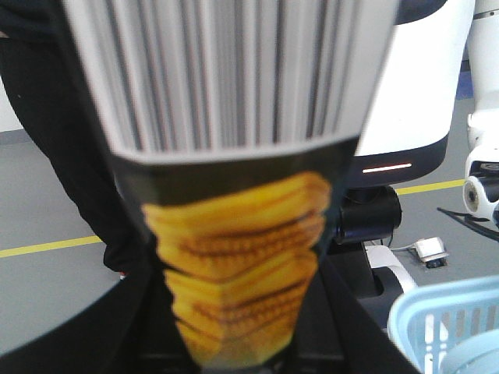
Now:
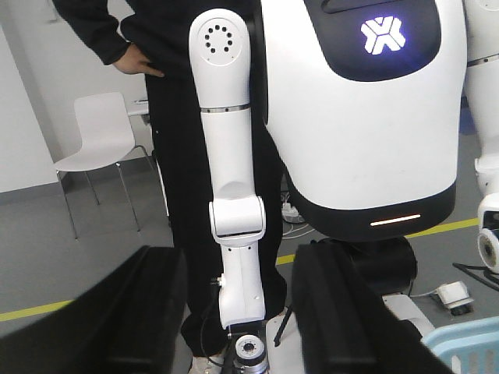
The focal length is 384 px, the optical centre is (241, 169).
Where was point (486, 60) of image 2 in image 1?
[492, 13]
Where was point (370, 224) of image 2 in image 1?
[363, 171]
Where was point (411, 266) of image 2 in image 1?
[396, 214]
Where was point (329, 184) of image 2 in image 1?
hidden
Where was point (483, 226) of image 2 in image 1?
[470, 174]
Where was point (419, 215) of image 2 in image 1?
[410, 164]
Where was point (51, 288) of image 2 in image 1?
[40, 228]
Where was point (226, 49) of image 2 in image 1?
out of view
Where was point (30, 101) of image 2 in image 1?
hidden
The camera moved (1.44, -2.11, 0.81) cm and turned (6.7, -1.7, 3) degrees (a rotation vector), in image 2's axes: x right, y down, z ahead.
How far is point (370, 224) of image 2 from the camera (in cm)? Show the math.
In image 1: (363, 171)
Lens distortion: small
Without the rotation = (363, 171) rotated by (-6.7, 1.7, -3) degrees = (378, 210)
Shift in y = 210 − 224 = -14 px
Pixels from centre = 210 − 169 = 41 px
Depth = (focal length × move down − pixels from centre × move ahead) ÷ shift = (384 × (-2.11) − 41 × 0.81) ÷ (-14) = (-810.24 − 33.21) ÷ (-14) = -843.45 ÷ (-14) = 60.2 cm
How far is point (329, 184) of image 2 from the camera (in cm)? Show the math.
In image 1: hidden, so can't triangulate
Estimated depth ≈ 58.5 cm
